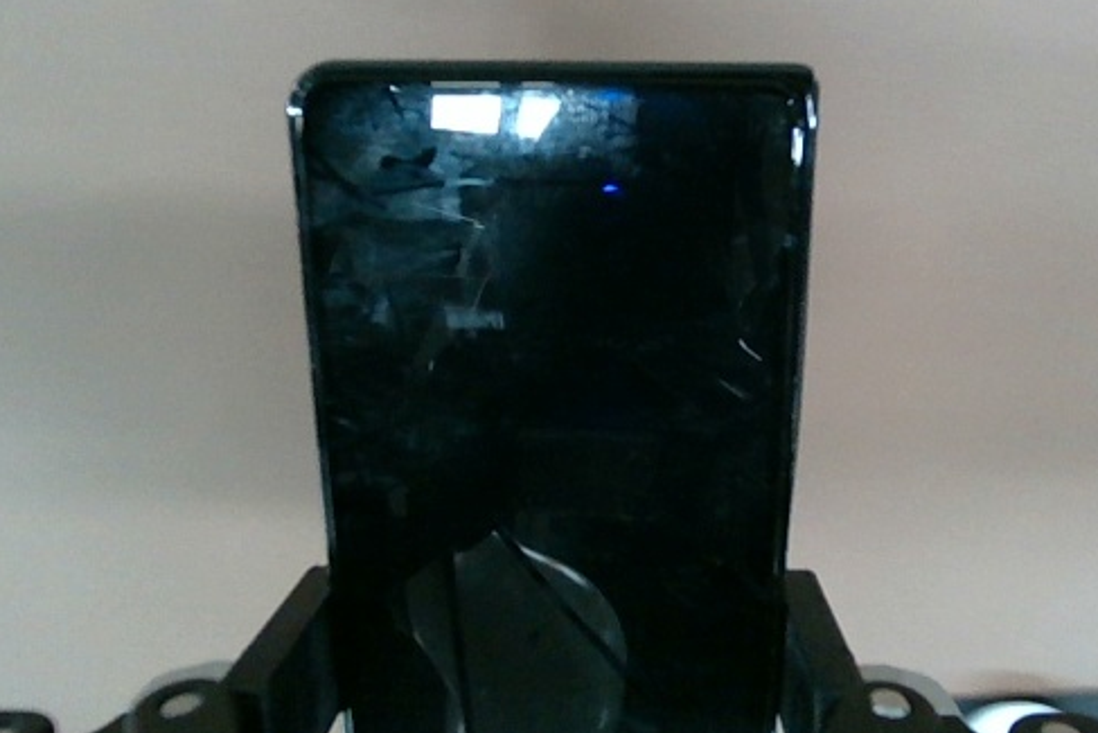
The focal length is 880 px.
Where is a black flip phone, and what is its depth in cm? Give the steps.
Position in the image: (555, 251)
Opposite edges: (319, 433), (794, 433)
Size in the image = 794 − 319 = 475 px
Physical size ≈ 6.9 cm
Distance = focal length × physical size / size in the image = 880 × 6.9 / 475 = 12.8 cm
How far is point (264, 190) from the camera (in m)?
0.287
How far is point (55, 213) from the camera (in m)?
0.289
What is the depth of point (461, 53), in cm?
26.4
